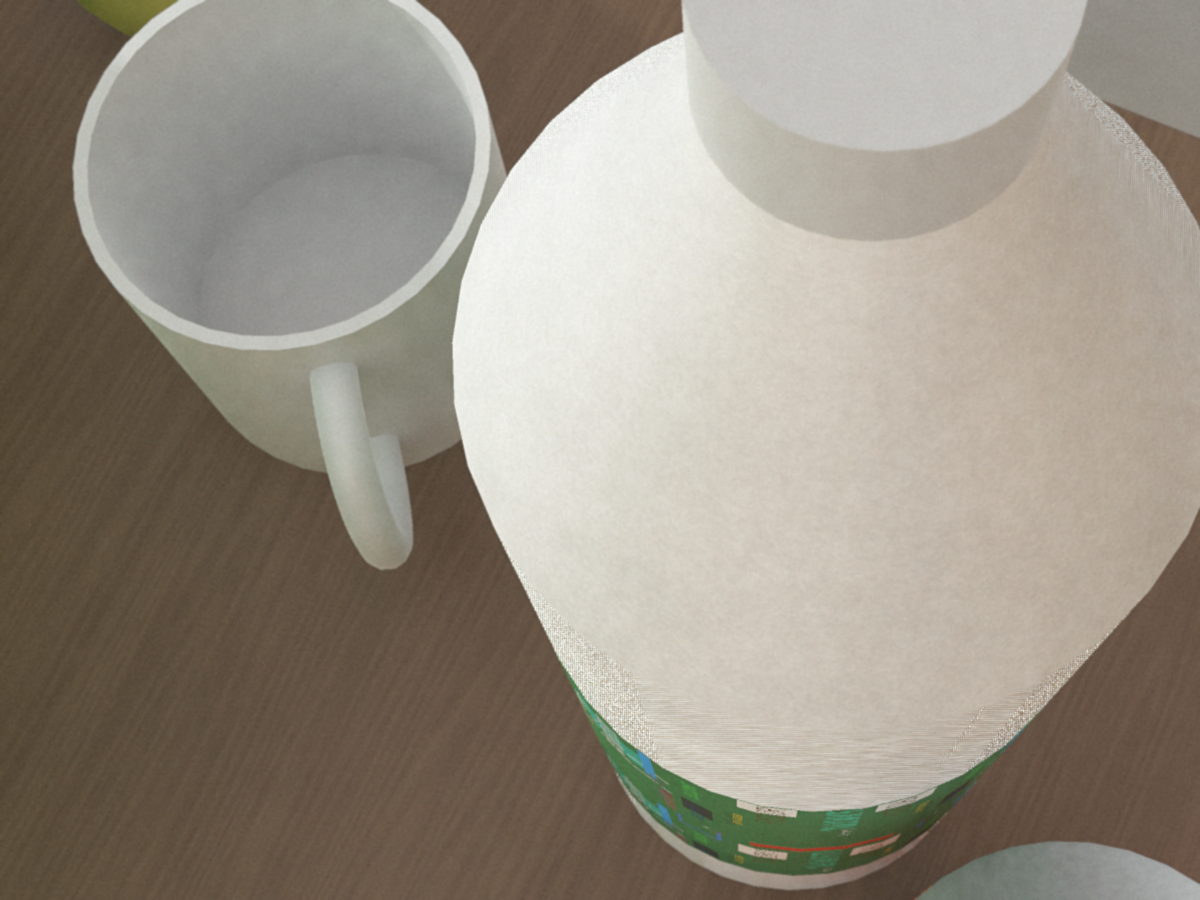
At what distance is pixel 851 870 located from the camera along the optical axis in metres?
0.388

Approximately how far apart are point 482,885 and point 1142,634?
0.163m

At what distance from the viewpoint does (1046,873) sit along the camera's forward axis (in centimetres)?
28.0

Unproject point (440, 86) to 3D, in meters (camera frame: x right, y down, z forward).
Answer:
(-0.036, -0.082, 0.421)

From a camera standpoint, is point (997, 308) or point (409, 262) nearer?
point (997, 308)

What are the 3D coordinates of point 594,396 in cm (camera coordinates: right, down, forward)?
(-0.1, -0.5, 18.3)

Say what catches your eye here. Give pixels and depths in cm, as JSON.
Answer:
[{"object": "bottle", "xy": [831, 409], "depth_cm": 16.6}]

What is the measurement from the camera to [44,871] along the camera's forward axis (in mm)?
434

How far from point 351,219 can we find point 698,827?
8.03 inches

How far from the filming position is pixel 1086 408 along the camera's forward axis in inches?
6.98

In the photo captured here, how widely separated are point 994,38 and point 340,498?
26.4 cm

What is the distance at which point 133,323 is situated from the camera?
0.474m

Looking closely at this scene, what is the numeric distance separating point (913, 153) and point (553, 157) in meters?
0.074

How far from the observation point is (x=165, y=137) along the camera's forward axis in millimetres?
426

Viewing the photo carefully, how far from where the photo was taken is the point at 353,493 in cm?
38.1

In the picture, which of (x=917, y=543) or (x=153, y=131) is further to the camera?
(x=153, y=131)

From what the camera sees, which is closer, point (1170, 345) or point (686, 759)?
point (1170, 345)

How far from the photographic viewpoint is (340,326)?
1.229 ft
